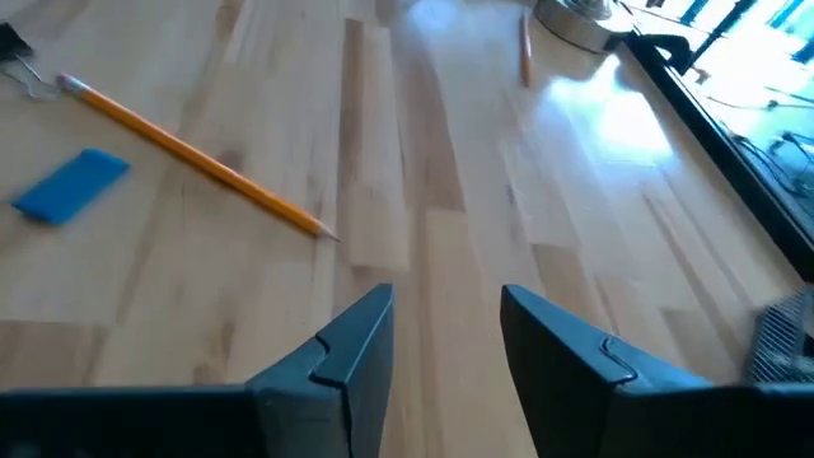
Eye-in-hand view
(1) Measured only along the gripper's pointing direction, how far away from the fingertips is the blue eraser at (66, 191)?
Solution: 9.2 cm
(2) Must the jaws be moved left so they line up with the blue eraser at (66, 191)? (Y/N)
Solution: Y
